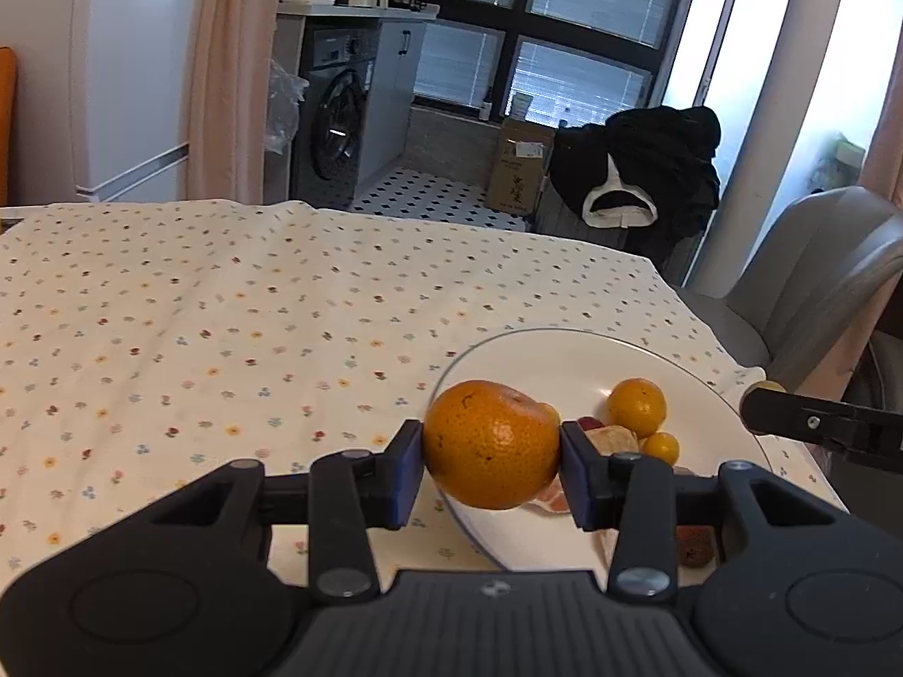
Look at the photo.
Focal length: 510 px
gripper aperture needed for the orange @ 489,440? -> I'd estimate 3.5 cm.
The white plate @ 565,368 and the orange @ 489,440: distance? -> Looks like 21.5 cm.
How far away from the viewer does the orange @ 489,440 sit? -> Somewhere near 12.3 cm.
